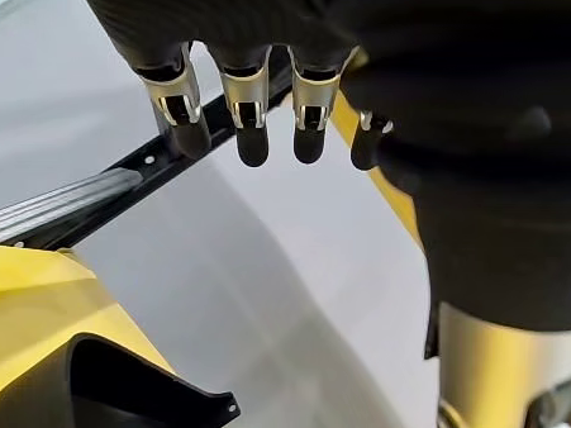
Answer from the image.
Prompt: I want to know how far point (433, 289) is from the camera.
Options: 27 cm | 4 cm | 14 cm | 7 cm
Response: 7 cm

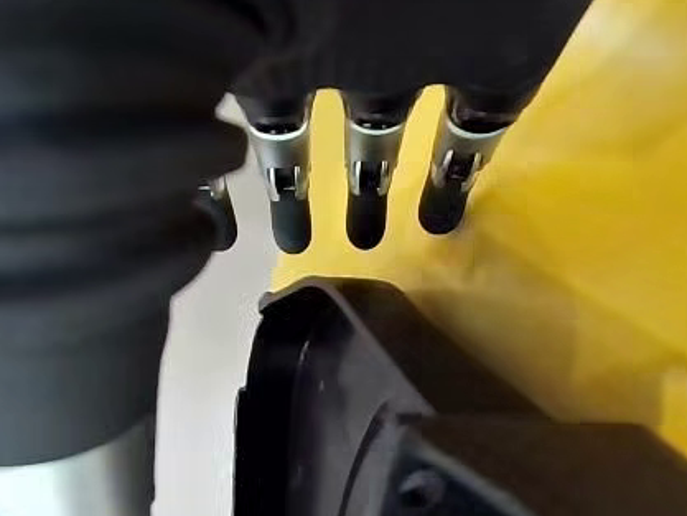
Prompt: I want to know how far point (644, 258) is from the camera.
Options: 3 cm | 12 cm | 24 cm | 6 cm
Response: 12 cm

